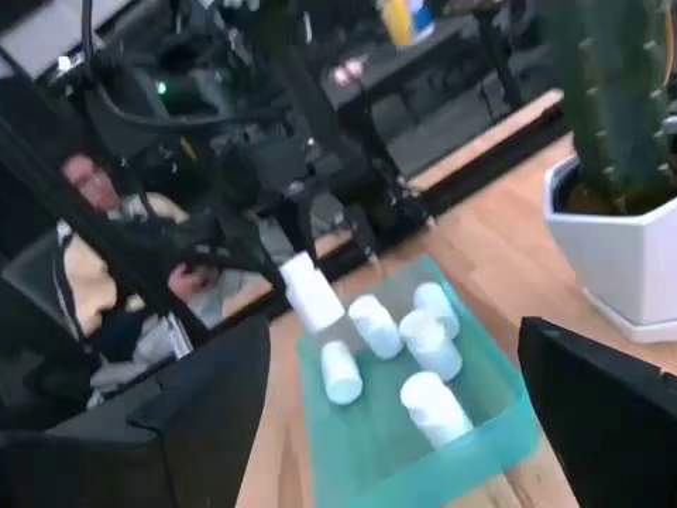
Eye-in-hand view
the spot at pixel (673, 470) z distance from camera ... 0.060 m
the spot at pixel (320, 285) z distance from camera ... 0.431 m
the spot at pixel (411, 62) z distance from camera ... 1.141 m
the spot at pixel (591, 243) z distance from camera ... 0.331 m
